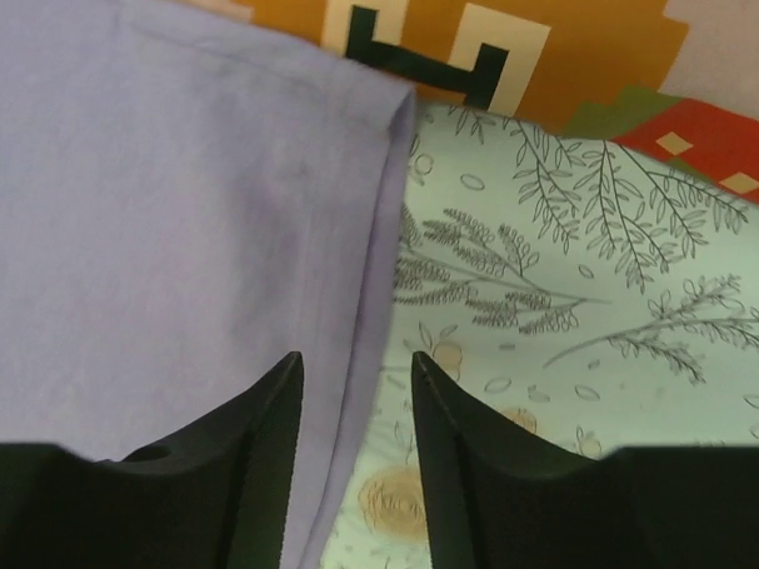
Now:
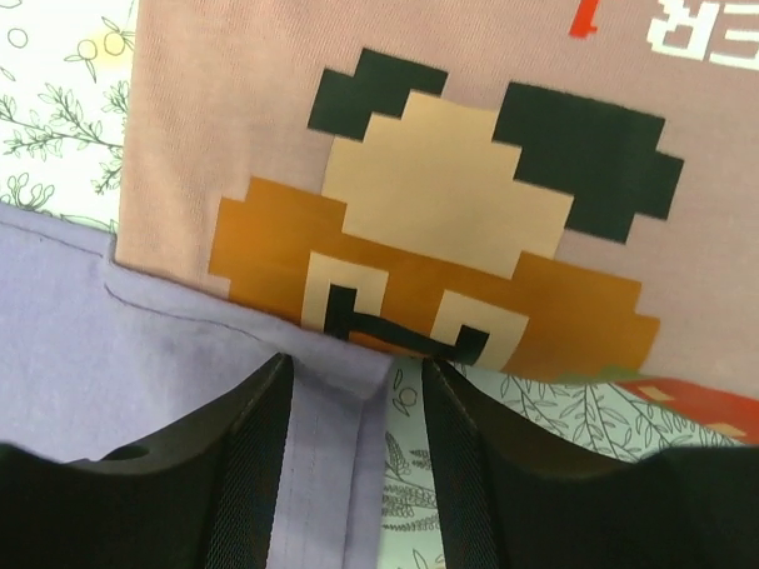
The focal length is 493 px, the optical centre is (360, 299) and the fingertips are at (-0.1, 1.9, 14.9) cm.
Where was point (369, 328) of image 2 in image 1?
[388, 61]
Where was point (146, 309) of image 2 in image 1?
[171, 40]
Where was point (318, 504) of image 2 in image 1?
[332, 283]
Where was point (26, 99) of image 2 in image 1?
out of view
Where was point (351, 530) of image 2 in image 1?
[363, 303]
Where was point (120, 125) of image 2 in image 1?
out of view
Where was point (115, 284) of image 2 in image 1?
[139, 12]
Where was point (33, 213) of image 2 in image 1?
out of view
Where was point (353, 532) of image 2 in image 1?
[364, 305]
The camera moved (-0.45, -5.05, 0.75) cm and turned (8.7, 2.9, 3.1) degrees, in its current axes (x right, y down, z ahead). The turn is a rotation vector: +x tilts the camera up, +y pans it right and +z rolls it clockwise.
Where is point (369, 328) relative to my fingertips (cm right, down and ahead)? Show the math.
Match in image 1: (388, 61)
Lens distortion: small
Corrected for the turn = (388, 61) rotated by (-8.7, -2.9, -3.1) degrees = (352, 147)
Disparity in y = 147 - 328 = -181 px
Pixels from centre = 147 - 299 = -152 px
Depth = (focal length · move down - pixels from centre · move ahead) / disparity = (493 · (-5.05) - (-152) · 0.75) / (-181) = (-2489.65 - (-114)) / (-181) = -2375.65 / (-181) = 13.1 cm
Right of the camera = (x - centre x) · depth / focal length = (369 - 360) · 13.1 / 493 = 0.2 cm
Down from the camera = (y - centre y) · depth / focal length = (328 - 299) · 13.1 / 493 = 0.8 cm
Offset = (right, down, depth) - fingertips = (0.2, 0.8, 13.1) - (-0.1, 1.9, 14.9) = (0.3, -1.1, -1.8) cm
Between the fingers? no
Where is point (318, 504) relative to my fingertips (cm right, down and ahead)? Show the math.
Match in image 1: (332, 283)
Lens distortion: small
Corrected for the turn = (332, 283) rotated by (-8.7, -2.9, -3.1) degrees = (308, 360)
Disparity in y = 360 - 504 = -144 px
Pixels from centre = 360 - 299 = 61 px
Depth = (focal length · move down - pixels from centre · move ahead) / disparity = (493 · (-5.05) - 61 · 0.75) / (-144) = (-2489.65 - 45.75) / (-144) = -2535.4 / (-144) = 17.6 cm
Right of the camera = (x - centre x) · depth / focal length = (318 - 360) · 17.6 / 493 = -1.5 cm
Down from the camera = (y - centre y) · depth / focal length = (504 - 299) · 17.6 / 493 = 7.3 cm
Offset = (right, down, depth) - fingertips = (-1.5, 7.3, 17.6) - (-0.1, 1.9, 14.9) = (-1.4, 5.4, 2.7) cm
Between the fingers? no
